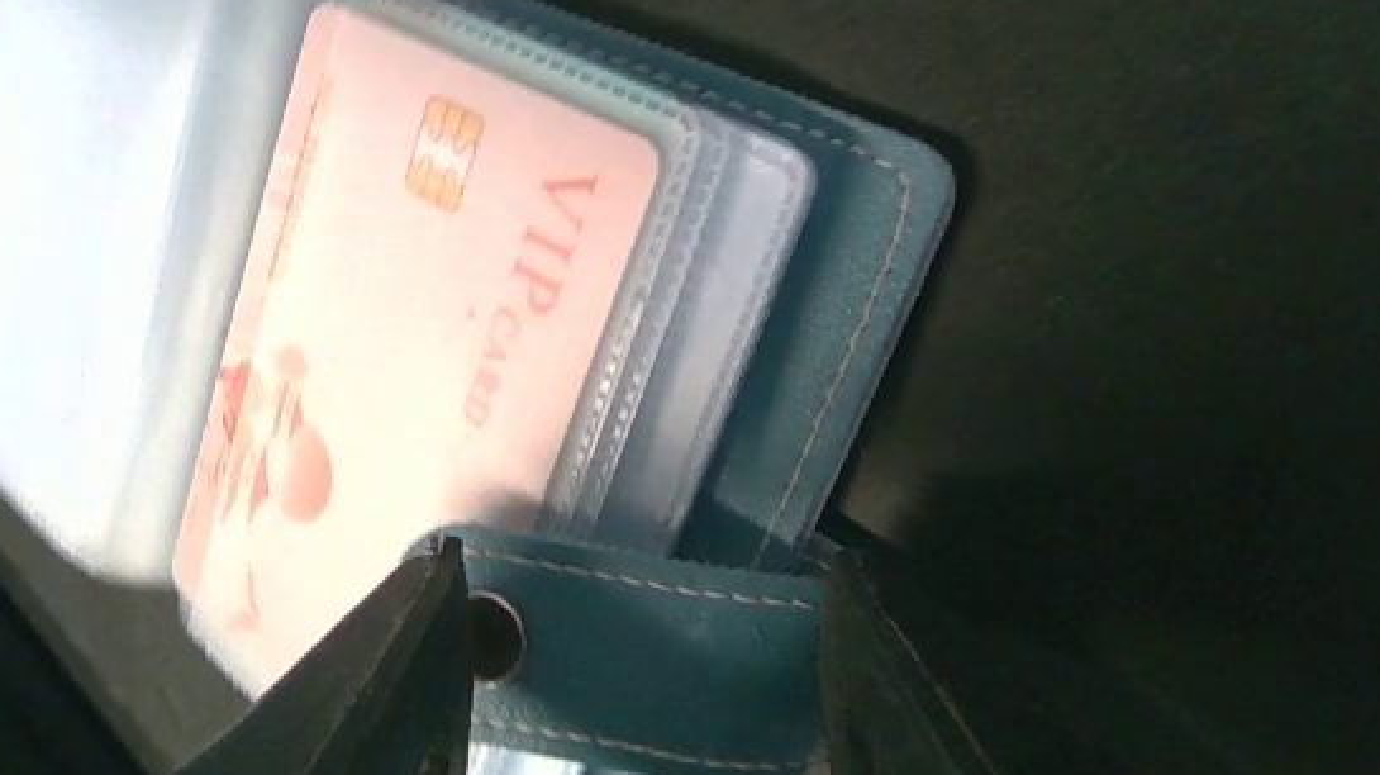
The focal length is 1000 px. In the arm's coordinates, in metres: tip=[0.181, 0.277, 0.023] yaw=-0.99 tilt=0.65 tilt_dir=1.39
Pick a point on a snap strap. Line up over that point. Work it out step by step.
Snap strap: at (619, 659)
Going straight down, the gripper lands at: (646, 603)
Error right in the image ≈ -0.001 m
Error up in the image ≈ -0.005 m
Image right, in the arm's axes = (cos(yaw), sin(yaw)) = (cos(-0.99), sin(-0.99)) = (0.549, -0.836)
Image up, in the arm's axes = (-sin(yaw), cos(yaw)) = (0.836, 0.549)
Move = error right * image right + error up * image up = -0.001 * (0.549, -0.836) + (-0.005) * (0.836, 0.549) = (-0.005, -0.002) m
Goal = tip + move = (0.181, 0.277) + (-0.005, -0.002) = (0.176, 0.275) m
Distance to move = sqrt((-0.005)^2 + (-0.002)^2) = 0.005 m
Lined up already (within 0.02 m)? 0.005 < 0.02, so yes
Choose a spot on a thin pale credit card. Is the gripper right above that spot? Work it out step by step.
Thin pale credit card: at (451, 219)
Going straight down, the gripper lands at: (646, 603)
Error right in the image ≈ -0.024 m
Error up in the image ≈ 0.038 m
Image right, in the arm's axes = (cos(yaw), sin(yaw)) = (cos(-0.99), sin(-0.99)) = (0.549, -0.836)
Image up, in the arm's axes = (-sin(yaw), cos(yaw)) = (0.836, 0.549)
Move = error right * image right + error up * image up = -0.024 * (0.549, -0.836) + 0.038 * (0.836, 0.549) = (0.019, 0.041) m
Goal = tip + move = (0.181, 0.277) + (0.019, 0.041) = (0.200, 0.318) m
Distance to move = sqrt(0.019^2 + 0.041^2) = 0.045 m
Lined up (within 0.02 m)? 0.045 >= 0.02, so no
